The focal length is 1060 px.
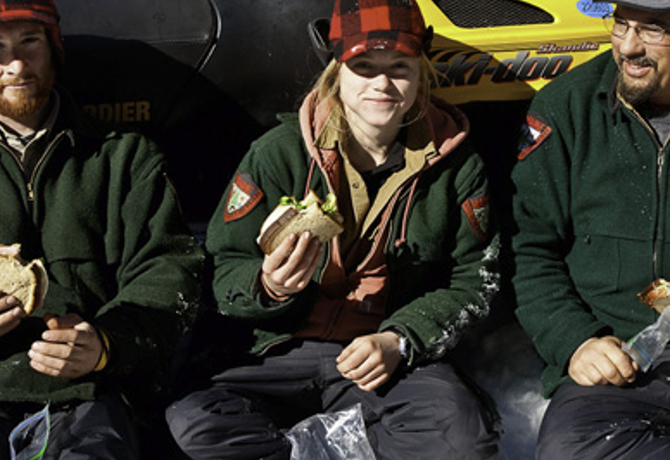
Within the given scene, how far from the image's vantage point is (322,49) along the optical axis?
138 inches

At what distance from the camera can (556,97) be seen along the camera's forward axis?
10.1 ft

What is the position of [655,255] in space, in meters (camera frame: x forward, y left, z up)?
(2.99, -0.91, -0.07)

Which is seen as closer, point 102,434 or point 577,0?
point 102,434

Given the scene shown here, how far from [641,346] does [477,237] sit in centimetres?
54

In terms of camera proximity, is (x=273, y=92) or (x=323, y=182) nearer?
(x=323, y=182)

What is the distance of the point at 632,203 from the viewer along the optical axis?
2.98m

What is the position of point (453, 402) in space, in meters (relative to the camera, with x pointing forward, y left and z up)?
(2.89, -0.32, -0.47)

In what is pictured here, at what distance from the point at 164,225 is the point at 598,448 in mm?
1302

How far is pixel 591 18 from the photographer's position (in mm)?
3583

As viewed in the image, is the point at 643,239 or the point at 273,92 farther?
the point at 273,92

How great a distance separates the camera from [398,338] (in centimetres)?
290

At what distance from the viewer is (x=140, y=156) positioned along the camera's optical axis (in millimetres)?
2944

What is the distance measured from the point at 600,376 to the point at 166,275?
1212 millimetres

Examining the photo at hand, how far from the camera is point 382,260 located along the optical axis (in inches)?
118

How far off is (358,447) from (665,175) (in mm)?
1144

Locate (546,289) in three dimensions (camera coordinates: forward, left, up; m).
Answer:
(3.04, -0.61, -0.17)

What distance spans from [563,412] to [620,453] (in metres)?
0.20

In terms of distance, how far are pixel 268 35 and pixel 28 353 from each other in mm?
1401

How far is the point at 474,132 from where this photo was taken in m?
3.63

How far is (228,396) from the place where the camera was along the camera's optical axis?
9.66ft
